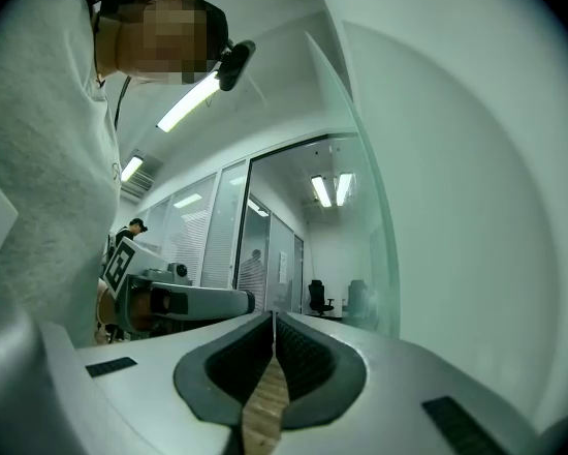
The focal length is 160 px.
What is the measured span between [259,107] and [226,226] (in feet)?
6.225

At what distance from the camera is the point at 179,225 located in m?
1.894

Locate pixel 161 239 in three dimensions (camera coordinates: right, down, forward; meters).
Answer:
(-1.939, 0.178, 2.059)

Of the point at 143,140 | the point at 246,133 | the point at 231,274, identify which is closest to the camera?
the point at 231,274

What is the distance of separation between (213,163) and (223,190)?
65.1 centimetres

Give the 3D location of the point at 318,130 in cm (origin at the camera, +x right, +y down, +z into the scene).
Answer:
(33.0, -89.5, 131.8)

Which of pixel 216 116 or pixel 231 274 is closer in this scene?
pixel 231 274

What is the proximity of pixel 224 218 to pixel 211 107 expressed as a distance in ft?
7.517

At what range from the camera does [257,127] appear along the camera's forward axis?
1.780 metres

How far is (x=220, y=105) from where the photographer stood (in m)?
2.213

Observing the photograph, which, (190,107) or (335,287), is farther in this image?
(335,287)

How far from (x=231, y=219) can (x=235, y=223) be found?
0.300ft

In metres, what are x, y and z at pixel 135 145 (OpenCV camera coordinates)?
(-3.310, -1.920, 2.434)

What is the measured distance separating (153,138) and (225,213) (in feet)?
10.424

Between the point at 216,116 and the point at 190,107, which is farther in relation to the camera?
the point at 216,116

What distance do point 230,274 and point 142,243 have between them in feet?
9.352

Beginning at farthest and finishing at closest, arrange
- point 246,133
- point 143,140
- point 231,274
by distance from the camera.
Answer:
point 143,140, point 246,133, point 231,274

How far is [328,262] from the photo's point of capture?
4287mm

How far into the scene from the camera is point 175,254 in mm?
1734

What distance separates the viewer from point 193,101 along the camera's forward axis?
1324mm

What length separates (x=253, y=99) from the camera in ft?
7.089

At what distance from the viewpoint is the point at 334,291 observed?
154.90 inches

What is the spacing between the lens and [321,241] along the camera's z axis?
15.003ft
